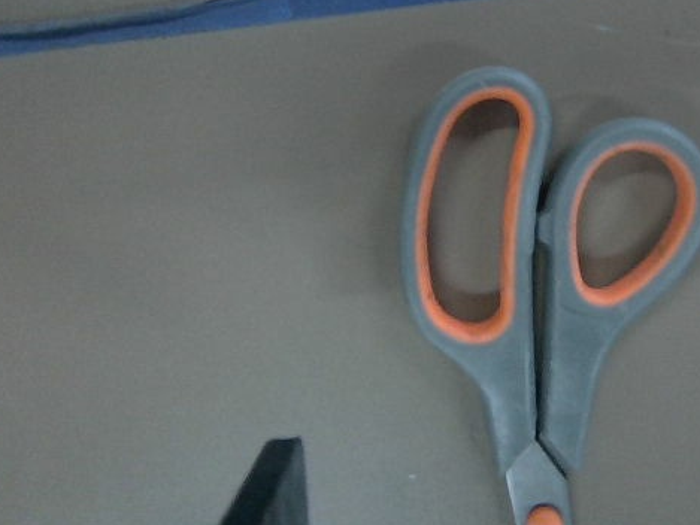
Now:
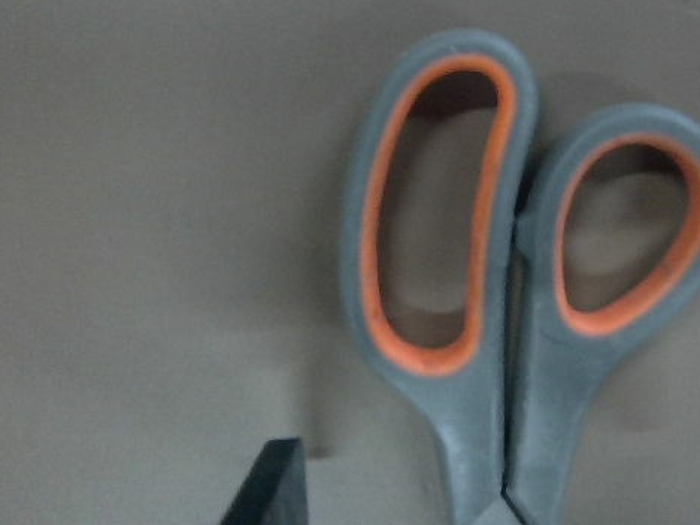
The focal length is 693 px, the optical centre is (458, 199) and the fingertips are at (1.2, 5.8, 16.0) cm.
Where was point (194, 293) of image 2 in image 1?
[282, 285]
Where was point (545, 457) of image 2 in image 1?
[569, 406]
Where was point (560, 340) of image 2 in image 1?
[577, 311]
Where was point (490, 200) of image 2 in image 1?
[517, 201]
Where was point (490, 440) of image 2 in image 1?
[524, 393]
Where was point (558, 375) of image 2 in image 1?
[577, 339]
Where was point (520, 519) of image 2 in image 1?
[551, 459]
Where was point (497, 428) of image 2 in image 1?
[530, 383]
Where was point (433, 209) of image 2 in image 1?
[471, 210]
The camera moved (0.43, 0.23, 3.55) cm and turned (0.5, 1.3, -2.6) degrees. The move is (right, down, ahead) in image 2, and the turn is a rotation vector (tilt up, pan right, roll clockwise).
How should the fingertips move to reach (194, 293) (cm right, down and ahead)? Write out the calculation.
Same point in image 1: (282, 285)
Lens distortion: small
Corrected for the turn = (282, 285) rotated by (-0.5, -1.3, 2.6) degrees = (261, 283)
Disparity in x = 261 - 194 = 67 px
Pixels from centre = 261 - 458 = -197 px
Depth = (focal length × move right - pixels from centre × move ahead) / disparity = (693 × 0.43 - (-197) × 3.55) / 67 = (297.99 - (-699.35)) / 67 = 997.34 / 67 = 14.9 cm
Right of the camera = (x - centre x) × depth / focal length = (194 - 458) × 14.9 / 693 = -5.7 cm
Down from the camera = (y - centre y) × depth / focal length = (293 - 199) × 14.9 / 693 = 2.0 cm
From the fingertips = (right, down, depth) - fingertips = (-5.7, 2.0, 14.9) - (1.2, 5.8, 16.0) = (-6.9, -3.8, -1.1) cm
Between the fingers? no
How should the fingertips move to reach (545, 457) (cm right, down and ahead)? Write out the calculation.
Same point in image 1: (569, 406)
Lens distortion: small
Corrected for the turn = (569, 406) rotated by (-0.5, -1.3, 2.6) degrees = (544, 416)
Disparity in y = 416 - 457 = -41 px
Pixels from centre = 416 - 199 = 217 px
Depth = (focal length × move down - pixels from centre × move ahead) / disparity = (693 × 0.23 - 217 × 3.55) / (-41) = (159.39 - 770.35) / (-41) = -610.96 / (-41) = 14.9 cm
Right of the camera = (x - centre x) × depth / focal length = (545 - 458) × 14.9 / 693 = 1.9 cm
Down from the camera = (y - centre y) × depth / focal length = (457 - 199) × 14.9 / 693 = 5.5 cm
From the fingertips = (right, down, depth) - fingertips = (1.9, 5.5, 14.9) - (1.2, 5.8, 16.0) = (0.7, -0.3, -1.1) cm
Between the fingers? yes
